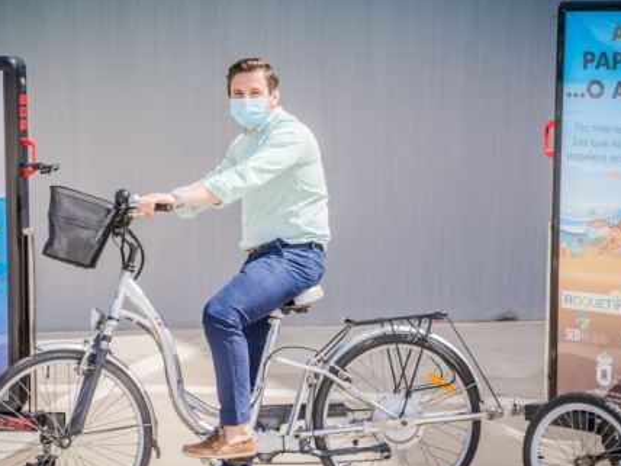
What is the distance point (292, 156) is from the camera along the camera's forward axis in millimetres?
4990

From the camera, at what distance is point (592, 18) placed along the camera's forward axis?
209 inches

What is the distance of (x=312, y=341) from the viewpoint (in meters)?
8.14

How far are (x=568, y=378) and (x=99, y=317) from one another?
2.02m

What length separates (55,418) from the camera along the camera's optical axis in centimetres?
497

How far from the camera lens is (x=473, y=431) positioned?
17.0ft

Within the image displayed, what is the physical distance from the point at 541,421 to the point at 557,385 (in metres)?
0.58

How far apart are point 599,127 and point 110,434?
102 inches

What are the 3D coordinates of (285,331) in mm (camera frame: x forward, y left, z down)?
(8427, 164, 638)

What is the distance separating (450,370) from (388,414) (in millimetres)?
301

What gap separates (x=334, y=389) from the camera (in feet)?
17.2

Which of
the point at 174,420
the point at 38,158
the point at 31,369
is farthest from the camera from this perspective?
the point at 38,158

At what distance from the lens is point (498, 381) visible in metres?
7.24

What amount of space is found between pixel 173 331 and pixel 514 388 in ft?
7.91

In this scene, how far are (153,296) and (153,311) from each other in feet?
11.4

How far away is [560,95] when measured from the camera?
540 cm

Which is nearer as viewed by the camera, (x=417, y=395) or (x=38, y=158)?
(x=417, y=395)

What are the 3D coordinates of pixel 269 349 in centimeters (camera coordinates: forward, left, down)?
(513, 16, 46)

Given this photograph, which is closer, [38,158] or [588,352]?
[588,352]

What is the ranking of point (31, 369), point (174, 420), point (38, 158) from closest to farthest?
1. point (31, 369)
2. point (174, 420)
3. point (38, 158)

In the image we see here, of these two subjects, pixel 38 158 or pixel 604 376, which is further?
pixel 38 158

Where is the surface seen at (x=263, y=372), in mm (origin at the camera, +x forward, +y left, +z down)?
(5125, 185, 548)

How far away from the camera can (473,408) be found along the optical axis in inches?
202
